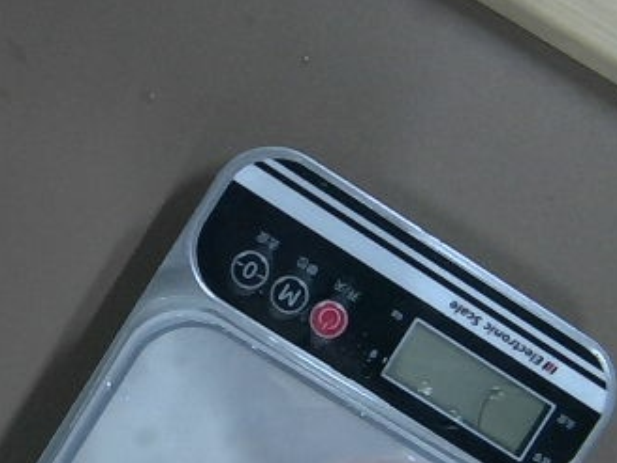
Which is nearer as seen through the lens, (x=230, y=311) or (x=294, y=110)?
(x=230, y=311)

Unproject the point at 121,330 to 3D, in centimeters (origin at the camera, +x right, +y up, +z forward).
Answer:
(-5.6, -3.0, 25.9)

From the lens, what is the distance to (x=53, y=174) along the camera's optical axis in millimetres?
274

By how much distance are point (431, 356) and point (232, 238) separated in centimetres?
7.3

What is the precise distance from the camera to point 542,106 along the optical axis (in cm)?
30.0

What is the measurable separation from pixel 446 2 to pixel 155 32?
0.311 ft

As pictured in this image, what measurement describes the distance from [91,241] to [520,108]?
147mm

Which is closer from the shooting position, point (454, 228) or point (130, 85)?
point (130, 85)

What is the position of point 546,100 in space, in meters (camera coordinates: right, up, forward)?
(0.078, 0.043, 0.300)

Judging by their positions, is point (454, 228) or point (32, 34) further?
point (454, 228)

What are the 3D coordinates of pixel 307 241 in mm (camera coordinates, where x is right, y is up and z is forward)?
(0, -3, 268)

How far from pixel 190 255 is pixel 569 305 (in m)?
0.13

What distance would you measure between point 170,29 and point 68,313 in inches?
3.83

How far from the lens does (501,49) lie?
0.969 ft

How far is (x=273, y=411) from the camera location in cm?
25.4

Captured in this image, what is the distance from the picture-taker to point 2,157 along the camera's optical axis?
0.889 feet

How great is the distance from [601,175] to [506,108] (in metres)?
0.04

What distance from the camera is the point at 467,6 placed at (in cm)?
29.2

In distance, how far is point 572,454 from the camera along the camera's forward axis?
0.951 feet

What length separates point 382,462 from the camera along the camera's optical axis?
0.25 metres

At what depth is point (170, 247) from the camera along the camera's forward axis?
28.2 centimetres
